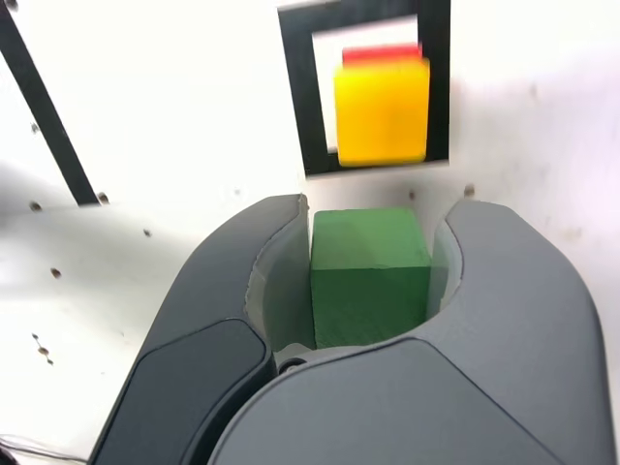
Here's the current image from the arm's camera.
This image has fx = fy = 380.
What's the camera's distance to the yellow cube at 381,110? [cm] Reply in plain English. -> The yellow cube at 381,110 is at a depth of 17.2 cm.
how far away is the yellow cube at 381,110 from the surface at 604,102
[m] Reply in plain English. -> Measured in 3D, the distance from the surface at 604,102 to the yellow cube at 381,110 is 0.155 m.
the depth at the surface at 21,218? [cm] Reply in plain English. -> The surface at 21,218 has a depth from the camera of 31.8 cm.
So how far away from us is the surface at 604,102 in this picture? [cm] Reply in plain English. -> The distance between the lens and the surface at 604,102 is 22.4 cm.
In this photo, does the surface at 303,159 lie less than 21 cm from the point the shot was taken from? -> no
